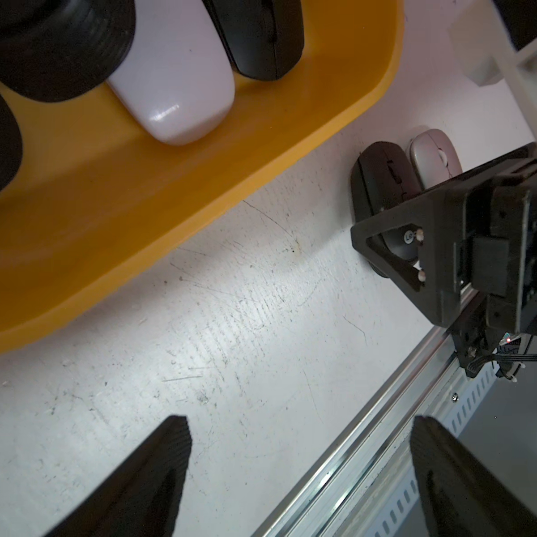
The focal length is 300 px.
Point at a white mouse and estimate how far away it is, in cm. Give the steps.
Location: (172, 81)
Edge pixels: (116, 93), (222, 44)
Span in pixels = √((222 − 116)² + (93 − 44)²) = 117 px
Physical span ≈ 5.4 cm
Distance from the camera = focal length × physical span ÷ span in pixels = 300 × 5.4 ÷ 117 = 13.8 cm
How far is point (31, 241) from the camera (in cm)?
12.9
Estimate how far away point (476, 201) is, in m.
0.138
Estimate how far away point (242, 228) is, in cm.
18.3
